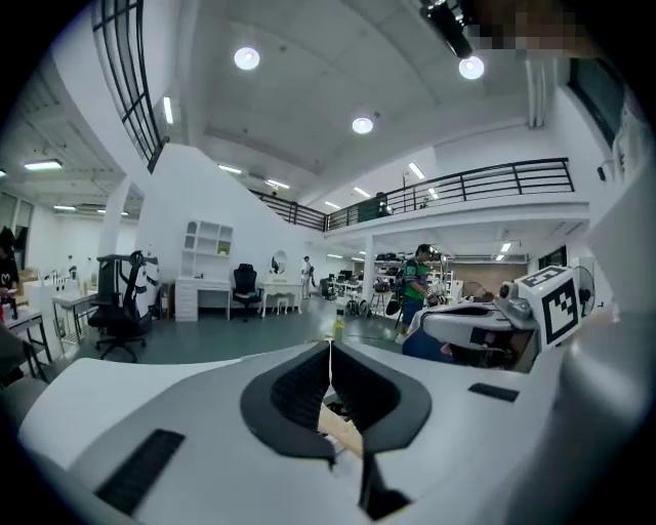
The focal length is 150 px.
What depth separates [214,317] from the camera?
101.55 inches

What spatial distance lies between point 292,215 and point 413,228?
4.11 metres

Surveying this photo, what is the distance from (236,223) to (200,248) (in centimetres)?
95.1

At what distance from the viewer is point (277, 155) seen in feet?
17.81

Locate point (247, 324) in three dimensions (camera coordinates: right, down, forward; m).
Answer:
(-1.505, 1.165, 2.627)

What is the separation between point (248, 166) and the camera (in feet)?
20.19

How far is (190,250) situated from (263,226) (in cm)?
172.9

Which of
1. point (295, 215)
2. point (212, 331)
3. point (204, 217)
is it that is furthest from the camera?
point (295, 215)

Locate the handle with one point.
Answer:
(341, 428)

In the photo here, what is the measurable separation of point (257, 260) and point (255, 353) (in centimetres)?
219.6

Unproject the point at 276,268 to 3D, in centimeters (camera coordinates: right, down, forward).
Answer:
(-127.9, 12.4, 377.7)

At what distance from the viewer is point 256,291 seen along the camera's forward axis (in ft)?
10.78

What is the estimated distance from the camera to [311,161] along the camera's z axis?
5943mm

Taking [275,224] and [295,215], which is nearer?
[275,224]

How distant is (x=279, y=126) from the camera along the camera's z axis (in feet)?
13.88

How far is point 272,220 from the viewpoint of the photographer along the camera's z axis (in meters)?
3.70

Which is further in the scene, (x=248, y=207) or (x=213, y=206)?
(x=248, y=207)

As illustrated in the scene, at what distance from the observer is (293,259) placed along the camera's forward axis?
13.525 ft
